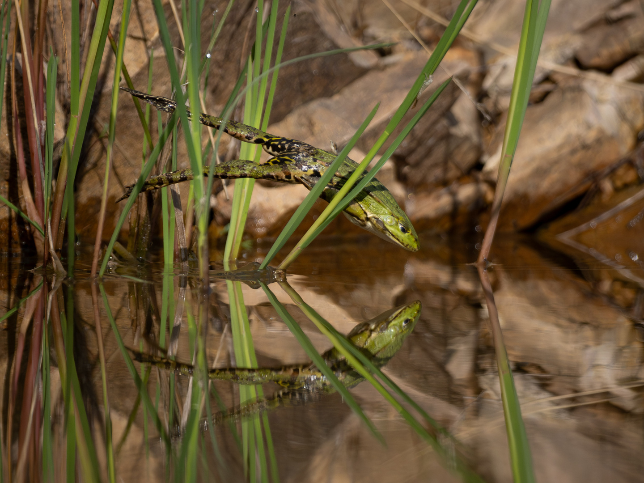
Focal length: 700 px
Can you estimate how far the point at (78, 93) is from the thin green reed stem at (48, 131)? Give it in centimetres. 3 centimeters
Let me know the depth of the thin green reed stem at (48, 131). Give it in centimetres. 30 centimeters
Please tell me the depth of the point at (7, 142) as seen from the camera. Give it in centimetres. 42 centimeters
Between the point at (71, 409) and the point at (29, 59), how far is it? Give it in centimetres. 22 centimeters
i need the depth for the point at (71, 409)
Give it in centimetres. 17 centimeters
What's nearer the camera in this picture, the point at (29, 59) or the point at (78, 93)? the point at (78, 93)
